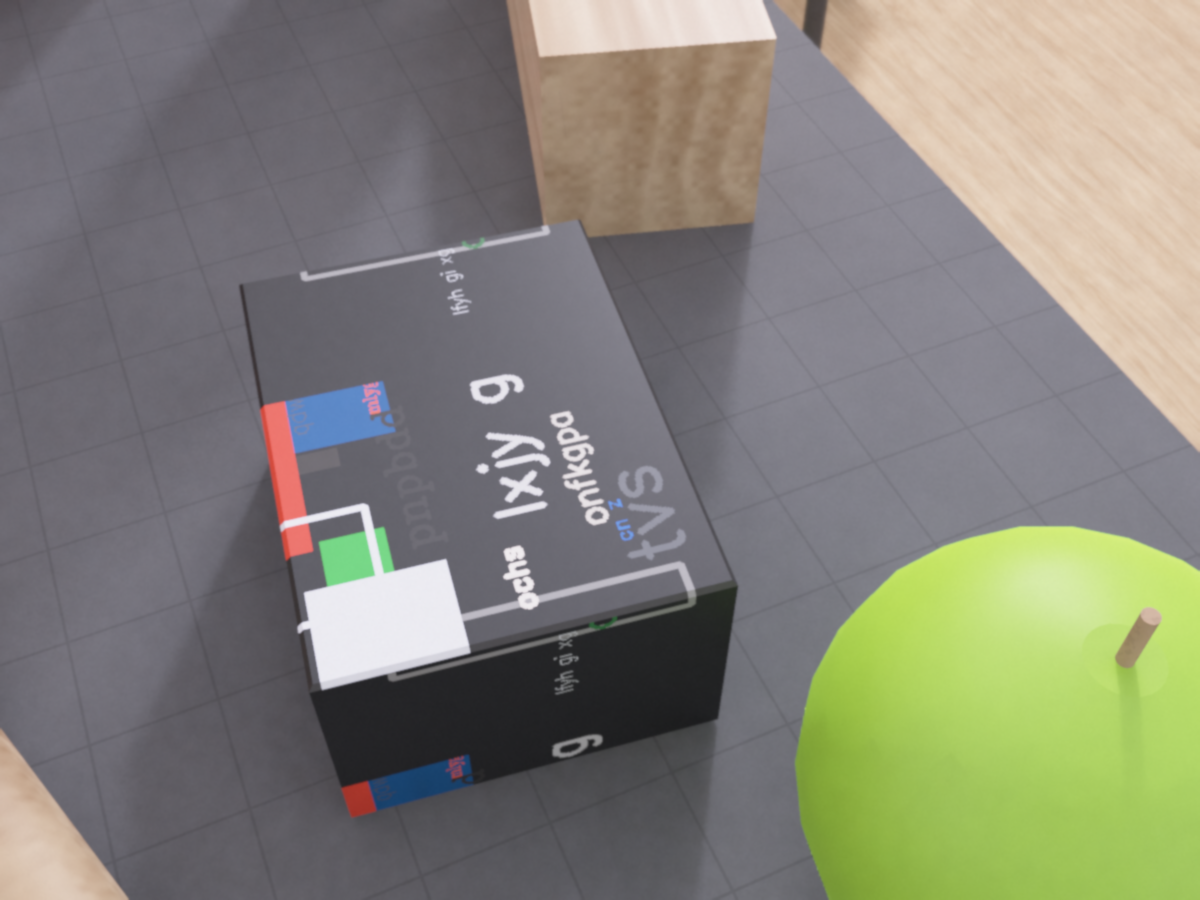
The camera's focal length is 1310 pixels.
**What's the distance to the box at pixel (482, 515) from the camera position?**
Approximately 20.9 cm.

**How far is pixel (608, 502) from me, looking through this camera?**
Approximately 21.0 cm.

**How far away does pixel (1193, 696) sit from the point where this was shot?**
Approximately 16.3 cm.

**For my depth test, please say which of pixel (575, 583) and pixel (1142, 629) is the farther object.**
Pixel (575, 583).

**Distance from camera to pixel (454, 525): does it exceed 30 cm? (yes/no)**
No.

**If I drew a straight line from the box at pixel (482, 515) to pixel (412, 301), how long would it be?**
Approximately 5.1 cm.

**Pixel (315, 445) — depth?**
Approximately 21.8 cm.

